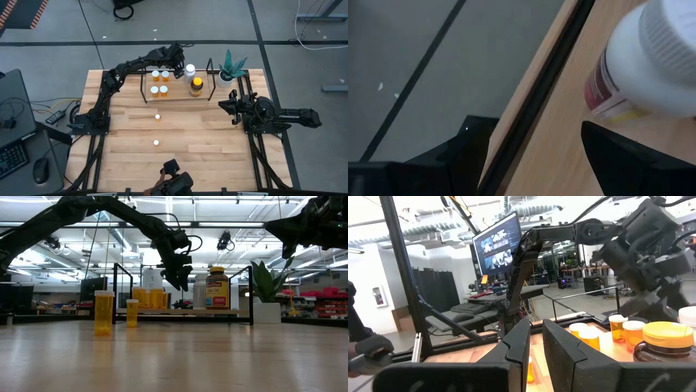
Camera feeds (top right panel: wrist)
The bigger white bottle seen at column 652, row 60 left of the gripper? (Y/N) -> N.
